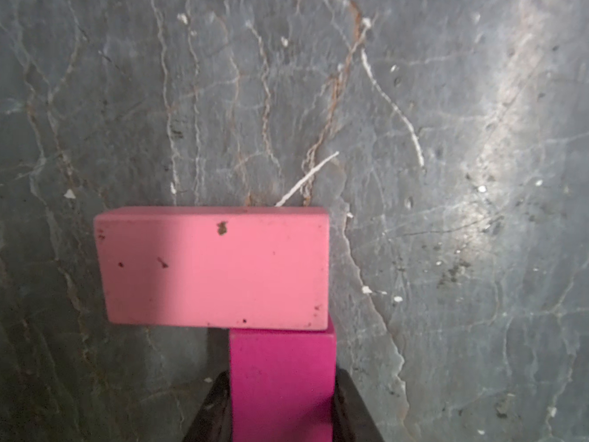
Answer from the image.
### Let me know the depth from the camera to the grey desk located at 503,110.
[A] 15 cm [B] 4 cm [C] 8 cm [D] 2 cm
C

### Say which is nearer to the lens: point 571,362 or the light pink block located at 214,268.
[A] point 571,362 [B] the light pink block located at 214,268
B

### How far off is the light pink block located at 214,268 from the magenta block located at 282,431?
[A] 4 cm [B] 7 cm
A

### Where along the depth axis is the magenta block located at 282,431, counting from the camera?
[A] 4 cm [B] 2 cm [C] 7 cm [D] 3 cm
C

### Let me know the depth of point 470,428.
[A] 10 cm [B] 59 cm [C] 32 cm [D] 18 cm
A

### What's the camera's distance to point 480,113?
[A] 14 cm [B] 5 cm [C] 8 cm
C

